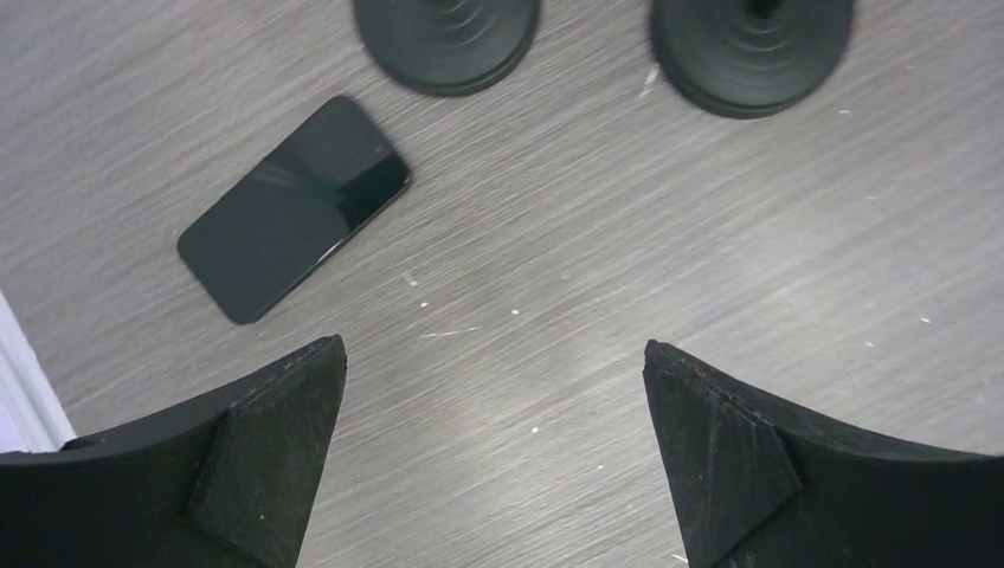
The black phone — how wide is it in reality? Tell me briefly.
roughly 7.1 centimeters
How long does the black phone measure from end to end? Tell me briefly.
I'd put the black phone at 14.7 centimeters.
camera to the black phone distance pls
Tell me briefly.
Approximately 31.0 centimeters.
